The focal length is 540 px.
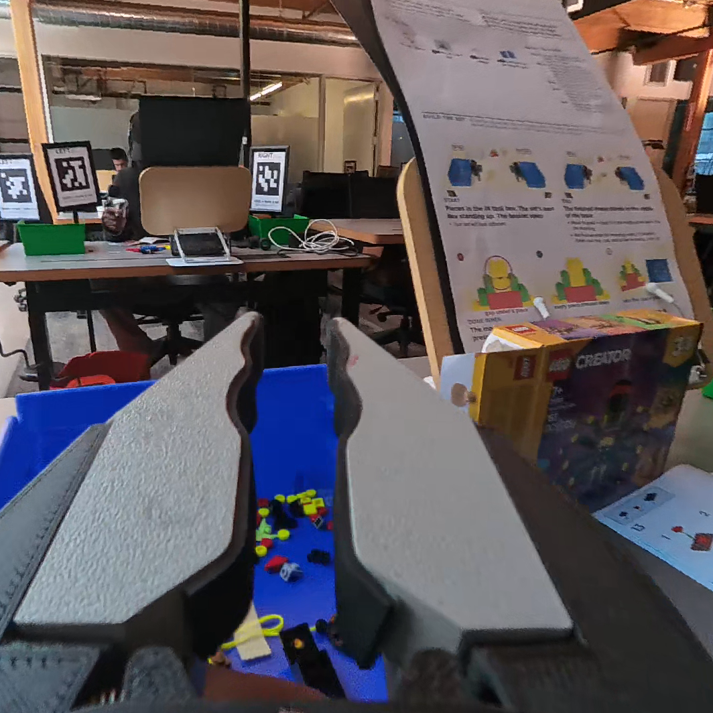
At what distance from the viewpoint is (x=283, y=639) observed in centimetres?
25.9

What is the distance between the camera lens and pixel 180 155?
1521 mm

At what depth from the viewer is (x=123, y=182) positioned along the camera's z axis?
2.08 metres

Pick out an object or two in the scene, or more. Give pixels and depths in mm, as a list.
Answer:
- stand (425, 276): 435 mm
- blue bin (295, 431): 401 mm

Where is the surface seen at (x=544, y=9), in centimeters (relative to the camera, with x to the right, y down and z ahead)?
(20.1, -38.6, 64.3)

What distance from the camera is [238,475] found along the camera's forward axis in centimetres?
8.2

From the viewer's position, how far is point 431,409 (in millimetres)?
100

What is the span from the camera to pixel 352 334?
0.12 metres

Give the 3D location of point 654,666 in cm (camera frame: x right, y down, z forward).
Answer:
(3.2, 3.5, 6.3)

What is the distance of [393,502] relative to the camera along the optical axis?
8.0cm

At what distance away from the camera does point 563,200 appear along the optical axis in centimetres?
52.0
